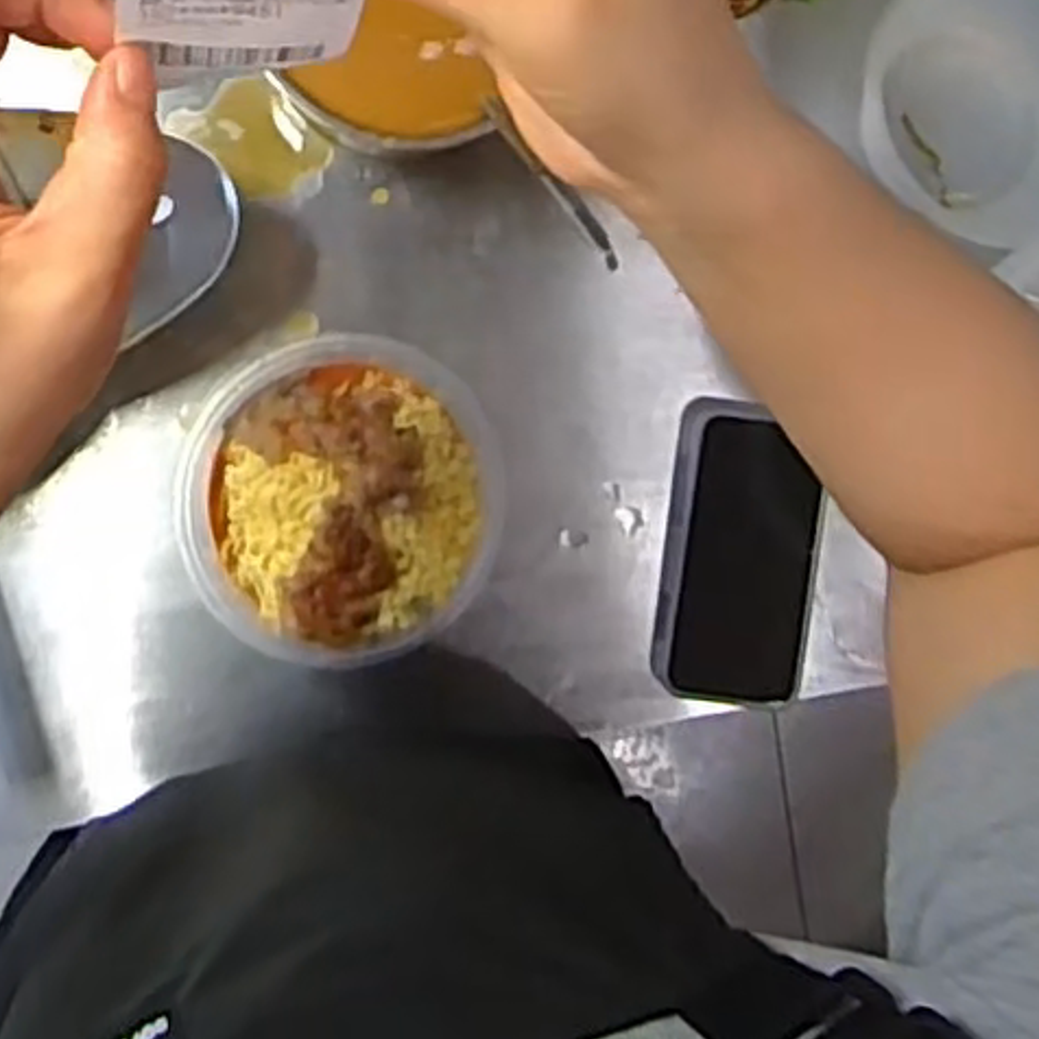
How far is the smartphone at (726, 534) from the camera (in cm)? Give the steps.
Edges: (758, 406), (720, 704)
True span across the view ≈ 17.0 cm
Apparent span = √((758 - 720)² + (704 - 406)²) = 300 px
Focal length ≈ 1290 px
Distance from the camera = focal length · true span / apparent span = 1290 · 17.0 / 300 = 73.1 cm
